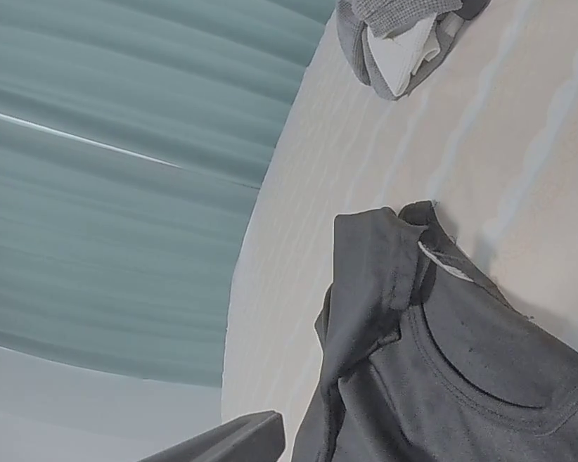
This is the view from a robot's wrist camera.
What is the distance between the camera and the spot at pixel <118, 137>?
A. 237 centimetres
B. 344 centimetres
C. 112 centimetres
D. 163 centimetres
Answer: D
What is the distance between the camera and the spot at pixel <374, 434>?
A. 22 centimetres
B. 79 centimetres
C. 42 centimetres
Answer: A
What is the distance between the camera and the spot at pixel <540, 382>?
A. 12 centimetres
B. 19 centimetres
C. 7 centimetres
D. 32 centimetres
Answer: A
